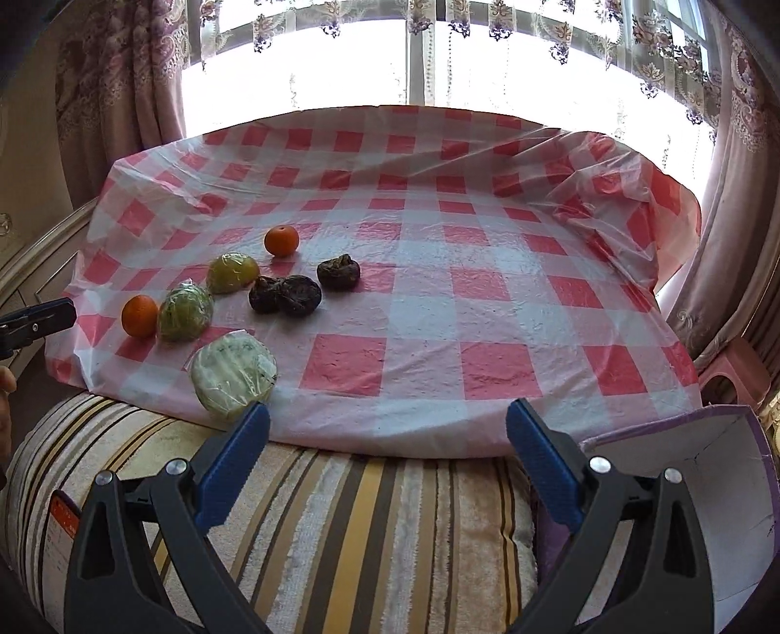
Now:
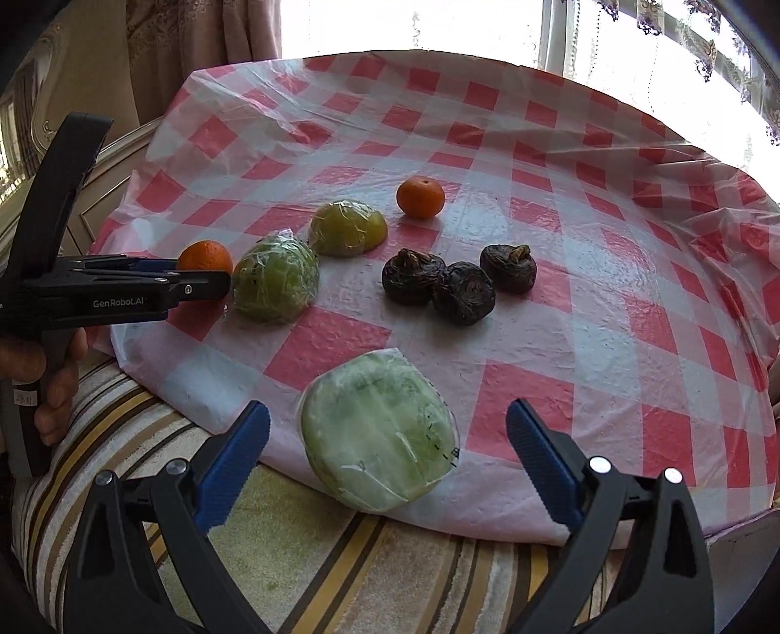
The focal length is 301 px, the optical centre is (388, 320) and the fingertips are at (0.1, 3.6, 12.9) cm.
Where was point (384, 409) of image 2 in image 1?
[233, 359]
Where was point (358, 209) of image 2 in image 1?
[234, 258]
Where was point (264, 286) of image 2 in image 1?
[176, 315]
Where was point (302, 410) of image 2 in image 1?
[192, 368]
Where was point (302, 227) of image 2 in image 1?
[204, 278]
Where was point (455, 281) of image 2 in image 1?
[286, 288]
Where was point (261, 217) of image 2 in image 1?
[177, 277]
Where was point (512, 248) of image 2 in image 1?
[335, 259]
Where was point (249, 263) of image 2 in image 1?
[166, 304]
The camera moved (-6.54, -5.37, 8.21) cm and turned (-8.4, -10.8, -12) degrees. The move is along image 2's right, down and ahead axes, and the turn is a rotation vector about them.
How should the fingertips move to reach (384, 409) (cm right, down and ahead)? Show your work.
In image 1: (233, 359)
Lens distortion: noticeable, but triangulation still works here
Corrected for the turn = (233, 359) rotated by (8.4, 10.8, 12) degrees = (299, 289)
Parallax in y = 289 - 409 = -120 px
Pixels from centre = 289 - 320 = -31 px
Depth = (focal length · move down - pixels from centre · move ahead) / parallax = (301 · (-5.37) - (-31) · 8.21) / (-120) = (-1616.37 - (-254.51)) / (-120) = -1361.86 / (-120) = 11.3 cm
Right of the camera = (x - centre x) · depth / focal length = (384 - 388) · 11.3 / 301 = -0.2 cm
Down from the camera = (y - centre y) · depth / focal length = (409 - 320) · 11.3 / 301 = 3.3 cm
From the fingertips = (right, down, depth) - fingertips = (-0.2, 3.3, 11.3) - (0.1, 3.6, 12.9) = (-0.3, -0.3, -1.6) cm
Would the fingertips close on that exact spot? yes
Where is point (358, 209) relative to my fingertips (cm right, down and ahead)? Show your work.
In image 1: (234, 258)
Lens distortion: too large to triangulate
Depth by eye ≈ 21.6 cm
Right of the camera ≈ -2.3 cm
Down from the camera ≈ -8.4 cm
From the fingertips = (right, down, depth) - fingertips = (-2.3, -8.4, 21.6) - (0.1, 3.6, 12.9) = (-2.4, -12.0, 8.7) cm
Would the fingertips close on that exact spot? no
